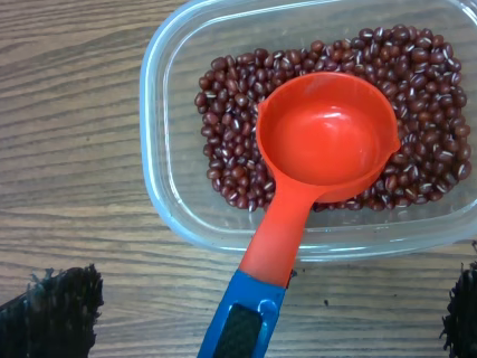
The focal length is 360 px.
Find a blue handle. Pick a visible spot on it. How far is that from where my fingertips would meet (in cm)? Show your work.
Where the fingertips would meet: at (279, 288), depth ≈ 9.5 cm
Blue handle: at (251, 302), depth ≈ 13.3 cm
Forward = object depth − fingertip depth = 13.3 − 9.5 = 3.8 cm
Right of the fingertips ≈ -1.0 cm
Down from the fingertips ≈ 1.9 cm
Distance = √(forward² + right² + down²) = √(3.8² + (-1.0)² + 1.9²) = 4.4 cm
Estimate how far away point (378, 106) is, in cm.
17.3
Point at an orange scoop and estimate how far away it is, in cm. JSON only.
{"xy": [325, 129], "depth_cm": 18.4}
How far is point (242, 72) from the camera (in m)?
0.196
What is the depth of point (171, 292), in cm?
23.0
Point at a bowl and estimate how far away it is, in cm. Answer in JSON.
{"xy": [276, 12], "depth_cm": 16.4}
